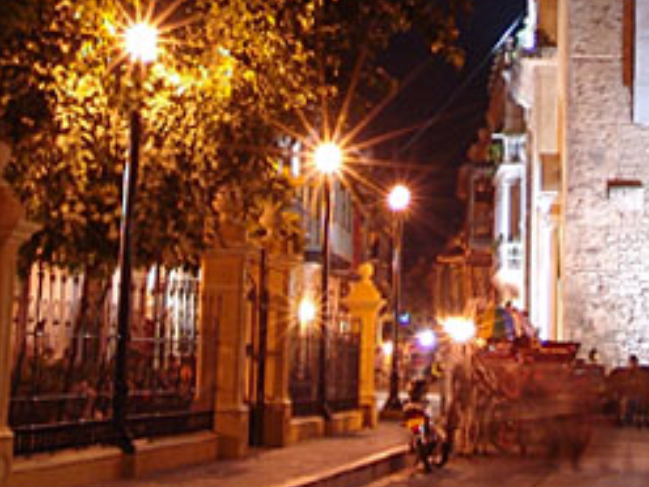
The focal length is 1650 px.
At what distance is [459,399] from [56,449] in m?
11.3

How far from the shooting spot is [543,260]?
176ft

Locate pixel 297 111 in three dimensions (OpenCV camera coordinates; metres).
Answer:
(-0.29, -1.44, 18.05)

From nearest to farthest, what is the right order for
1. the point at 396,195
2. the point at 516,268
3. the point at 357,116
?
the point at 357,116
the point at 396,195
the point at 516,268

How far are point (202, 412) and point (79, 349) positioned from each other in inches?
170

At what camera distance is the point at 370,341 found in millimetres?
31857

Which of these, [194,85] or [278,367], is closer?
[194,85]

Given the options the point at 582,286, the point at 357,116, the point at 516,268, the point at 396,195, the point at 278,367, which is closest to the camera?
the point at 357,116

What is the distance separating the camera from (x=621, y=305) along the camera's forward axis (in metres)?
44.0

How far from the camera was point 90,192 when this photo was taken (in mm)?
16881

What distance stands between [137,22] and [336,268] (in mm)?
47173

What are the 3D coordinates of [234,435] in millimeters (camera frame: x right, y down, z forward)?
(-1147, 2466, 21412)

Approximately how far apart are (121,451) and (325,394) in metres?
11.7

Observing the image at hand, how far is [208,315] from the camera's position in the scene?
71.7ft

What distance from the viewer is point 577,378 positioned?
2449cm

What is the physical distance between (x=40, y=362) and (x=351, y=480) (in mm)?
4948

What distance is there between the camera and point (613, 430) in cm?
3633

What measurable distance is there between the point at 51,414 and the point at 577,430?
10589 mm

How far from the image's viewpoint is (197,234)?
17997 millimetres

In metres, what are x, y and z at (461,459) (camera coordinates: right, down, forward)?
(2.10, 3.28, 25.13)

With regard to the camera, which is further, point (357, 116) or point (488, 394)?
point (488, 394)

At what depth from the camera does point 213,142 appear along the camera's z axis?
17420mm

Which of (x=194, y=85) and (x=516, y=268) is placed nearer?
(x=194, y=85)
